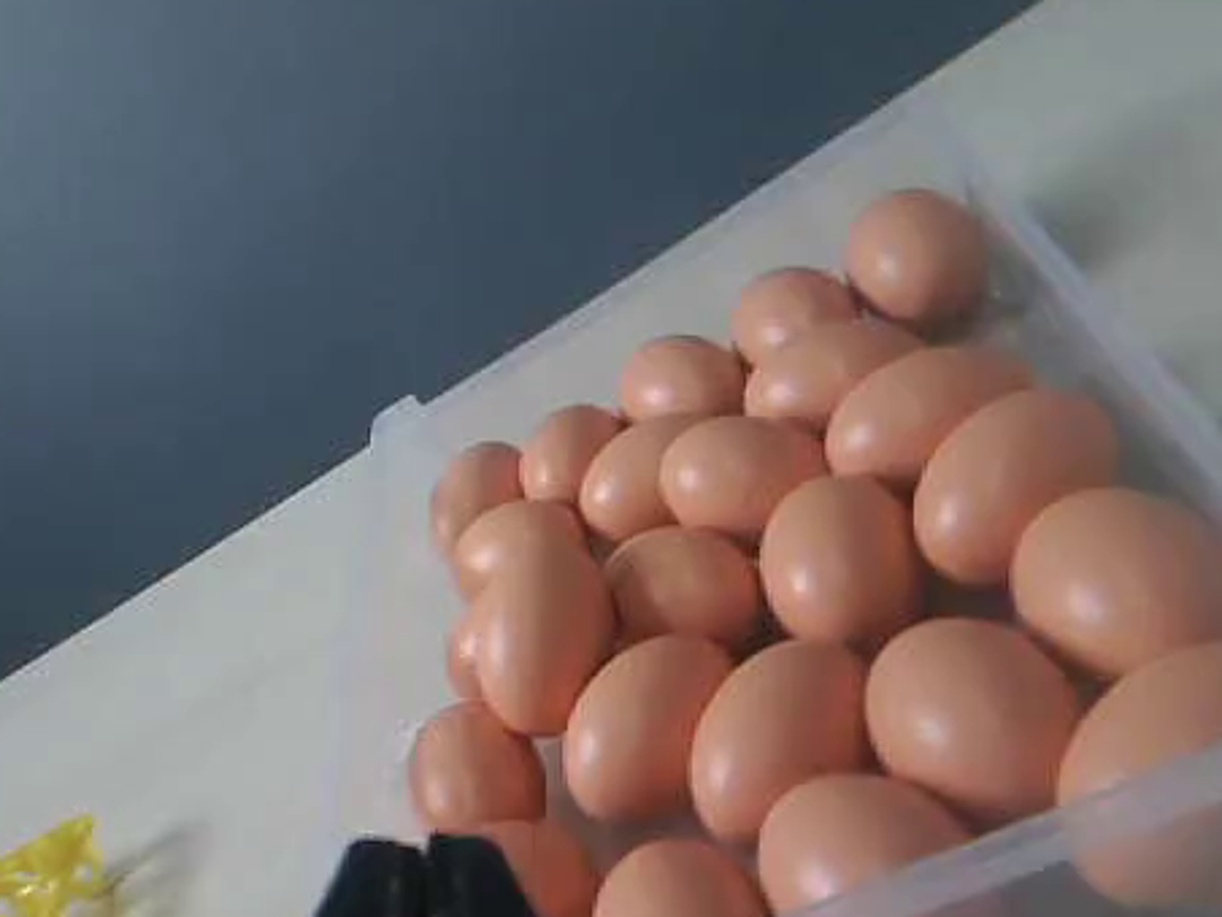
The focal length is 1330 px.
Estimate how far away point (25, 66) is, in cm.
86.0
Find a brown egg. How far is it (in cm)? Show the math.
Pixel: (844, 555)
Edges: (761, 563), (920, 563)
Apparent size = 920 - 761 = 159 px
Actual size ≈ 4.1 cm
Depth = focal length · actual size / apparent size = 1330 · 4.1 / 159 = 34.3 cm
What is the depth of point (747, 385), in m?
0.454
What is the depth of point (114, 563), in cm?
114.5
